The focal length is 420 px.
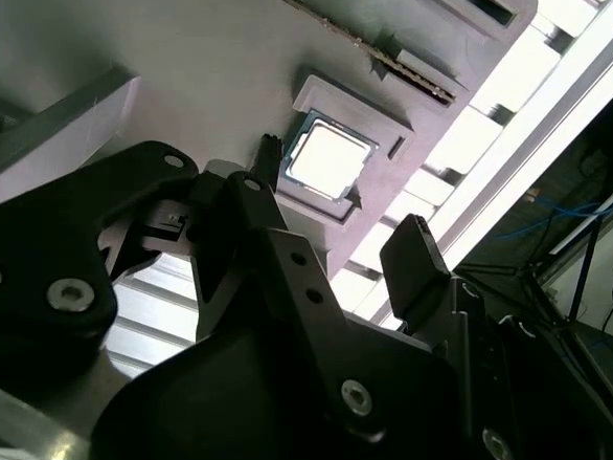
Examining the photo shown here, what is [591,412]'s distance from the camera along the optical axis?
0.090m

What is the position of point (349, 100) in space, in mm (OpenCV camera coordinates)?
(20, -58, 185)

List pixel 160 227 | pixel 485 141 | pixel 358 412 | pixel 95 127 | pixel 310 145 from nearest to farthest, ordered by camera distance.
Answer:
1. pixel 358 412
2. pixel 160 227
3. pixel 95 127
4. pixel 310 145
5. pixel 485 141

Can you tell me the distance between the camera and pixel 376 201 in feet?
0.749

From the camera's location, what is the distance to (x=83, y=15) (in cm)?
17.7

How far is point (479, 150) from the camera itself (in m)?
0.218

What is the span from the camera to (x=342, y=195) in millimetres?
212

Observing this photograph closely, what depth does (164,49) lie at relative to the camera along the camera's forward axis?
0.604 ft

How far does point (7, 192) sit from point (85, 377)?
0.081m

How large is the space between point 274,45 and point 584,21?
140mm

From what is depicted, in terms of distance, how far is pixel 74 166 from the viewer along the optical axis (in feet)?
0.529

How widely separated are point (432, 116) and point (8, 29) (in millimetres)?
197

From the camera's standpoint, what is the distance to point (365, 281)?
0.271m

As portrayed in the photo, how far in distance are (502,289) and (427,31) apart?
1290 mm

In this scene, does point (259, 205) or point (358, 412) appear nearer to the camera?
point (358, 412)

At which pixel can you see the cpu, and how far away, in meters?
(328,161), 0.200 meters

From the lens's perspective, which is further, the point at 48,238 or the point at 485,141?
the point at 485,141

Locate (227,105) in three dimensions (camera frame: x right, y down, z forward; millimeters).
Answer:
(-38, -60, 198)
